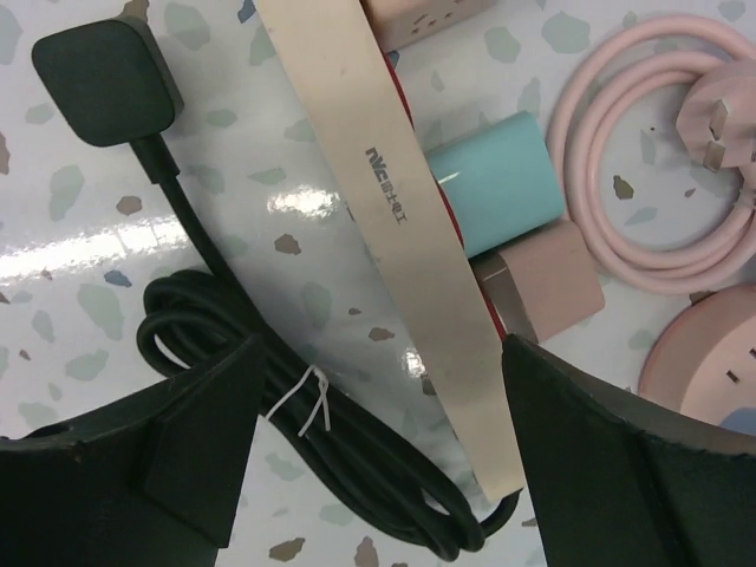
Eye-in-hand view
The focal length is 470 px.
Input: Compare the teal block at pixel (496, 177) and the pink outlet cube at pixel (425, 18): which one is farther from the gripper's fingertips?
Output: The pink outlet cube.
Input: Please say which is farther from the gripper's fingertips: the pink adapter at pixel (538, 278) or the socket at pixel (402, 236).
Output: The pink adapter.
